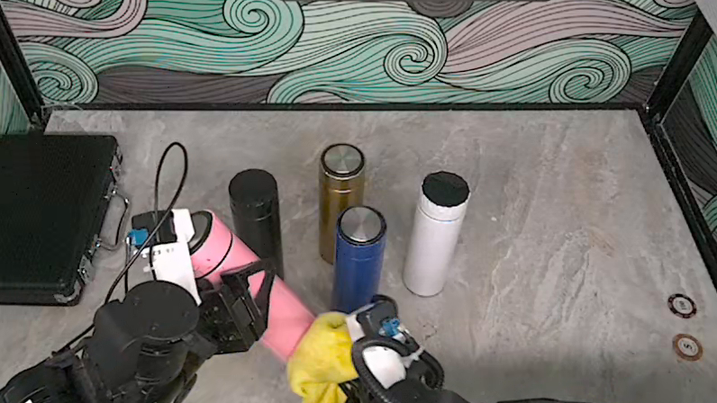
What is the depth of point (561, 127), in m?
1.213
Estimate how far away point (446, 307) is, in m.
0.975
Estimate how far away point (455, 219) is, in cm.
83.7
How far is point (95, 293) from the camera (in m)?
0.994
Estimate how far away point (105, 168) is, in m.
1.081
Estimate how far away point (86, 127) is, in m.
1.216
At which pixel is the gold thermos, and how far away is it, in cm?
(342, 169), 86.6 cm
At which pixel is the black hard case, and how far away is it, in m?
(27, 187), 1.053 m
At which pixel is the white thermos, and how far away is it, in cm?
(444, 199), 83.0 cm
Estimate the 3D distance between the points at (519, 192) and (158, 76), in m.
0.688
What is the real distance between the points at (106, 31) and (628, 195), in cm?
94.8
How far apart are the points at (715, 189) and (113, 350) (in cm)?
105.5
